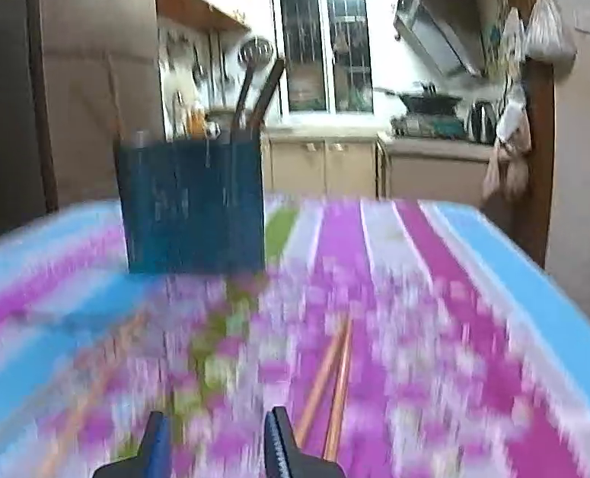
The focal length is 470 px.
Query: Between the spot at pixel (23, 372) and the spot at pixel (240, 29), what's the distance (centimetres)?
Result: 359.9 cm
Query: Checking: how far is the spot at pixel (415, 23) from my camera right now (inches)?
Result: 102.6 in
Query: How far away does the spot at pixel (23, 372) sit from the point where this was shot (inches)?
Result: 10.9 in
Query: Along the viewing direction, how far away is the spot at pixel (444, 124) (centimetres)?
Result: 222.5 cm
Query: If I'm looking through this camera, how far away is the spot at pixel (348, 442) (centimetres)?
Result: 22.0 cm
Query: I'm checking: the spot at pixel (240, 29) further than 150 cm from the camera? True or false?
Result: true
